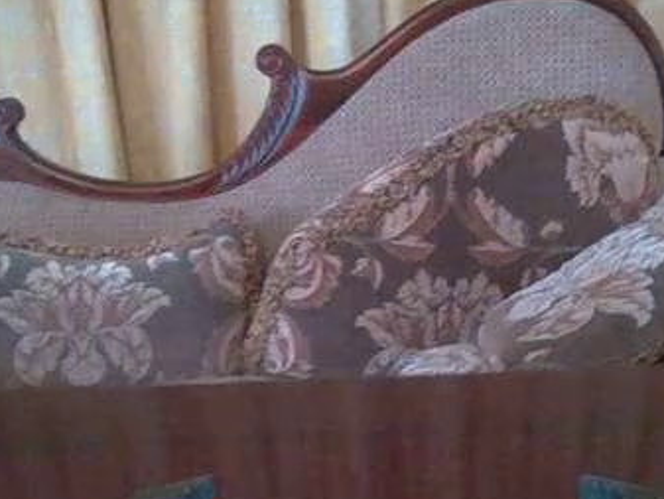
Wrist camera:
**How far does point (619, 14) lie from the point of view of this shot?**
About 1.53 m

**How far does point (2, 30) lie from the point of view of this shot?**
About 2.11 m

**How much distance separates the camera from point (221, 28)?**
About 2.10 m

